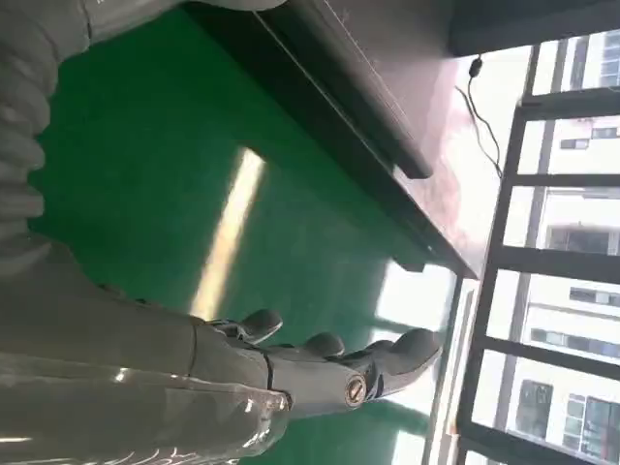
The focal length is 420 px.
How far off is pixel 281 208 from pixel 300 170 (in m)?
0.048

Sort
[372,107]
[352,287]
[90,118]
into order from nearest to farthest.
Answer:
[90,118] → [372,107] → [352,287]

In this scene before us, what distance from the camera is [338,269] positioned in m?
0.509

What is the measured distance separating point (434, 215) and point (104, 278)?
40.9 centimetres

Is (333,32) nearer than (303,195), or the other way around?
(333,32)

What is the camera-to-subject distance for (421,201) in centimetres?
51.8

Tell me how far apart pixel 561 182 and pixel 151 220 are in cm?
279.9

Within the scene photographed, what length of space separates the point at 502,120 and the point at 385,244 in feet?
1.272

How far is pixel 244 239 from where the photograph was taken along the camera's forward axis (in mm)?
384

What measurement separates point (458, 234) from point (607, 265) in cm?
207.3

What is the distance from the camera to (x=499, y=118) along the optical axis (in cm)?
75.7

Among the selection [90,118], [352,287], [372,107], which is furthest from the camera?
[352,287]

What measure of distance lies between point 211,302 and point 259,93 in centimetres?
19.0

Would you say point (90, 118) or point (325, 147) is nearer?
point (90, 118)

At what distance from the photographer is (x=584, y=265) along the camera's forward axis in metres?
2.246

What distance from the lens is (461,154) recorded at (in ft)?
1.989

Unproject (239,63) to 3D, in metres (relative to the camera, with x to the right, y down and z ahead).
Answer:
(-0.059, -0.144, 0.360)

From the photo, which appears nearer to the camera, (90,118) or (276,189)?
(90,118)

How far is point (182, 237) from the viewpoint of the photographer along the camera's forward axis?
332 millimetres

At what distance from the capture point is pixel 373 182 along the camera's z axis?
0.492 m

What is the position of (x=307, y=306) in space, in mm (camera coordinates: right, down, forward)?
(-2, 82, 466)

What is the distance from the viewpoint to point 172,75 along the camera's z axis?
314 millimetres

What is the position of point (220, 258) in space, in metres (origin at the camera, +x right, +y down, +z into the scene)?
(-0.076, 0.022, 0.364)
